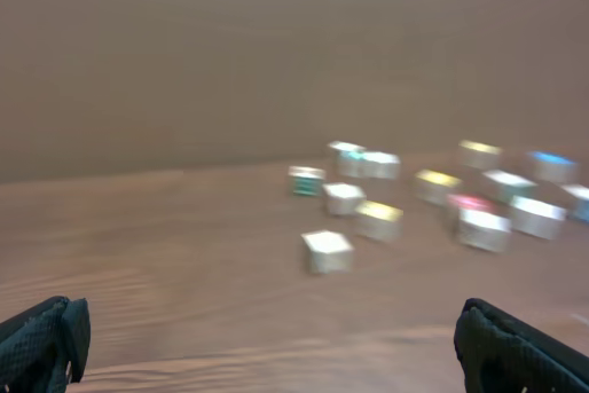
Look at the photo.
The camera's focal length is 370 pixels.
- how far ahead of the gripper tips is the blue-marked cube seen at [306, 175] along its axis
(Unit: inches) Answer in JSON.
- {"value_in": 15.6}
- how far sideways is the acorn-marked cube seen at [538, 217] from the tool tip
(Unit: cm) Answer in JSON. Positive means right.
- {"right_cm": 31.1}
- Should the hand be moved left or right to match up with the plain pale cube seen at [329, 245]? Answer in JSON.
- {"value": "right"}
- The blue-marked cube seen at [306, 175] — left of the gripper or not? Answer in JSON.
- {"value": false}
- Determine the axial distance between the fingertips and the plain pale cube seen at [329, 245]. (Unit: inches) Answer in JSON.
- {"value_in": 9.3}
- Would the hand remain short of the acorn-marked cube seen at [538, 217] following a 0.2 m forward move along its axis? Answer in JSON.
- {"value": true}
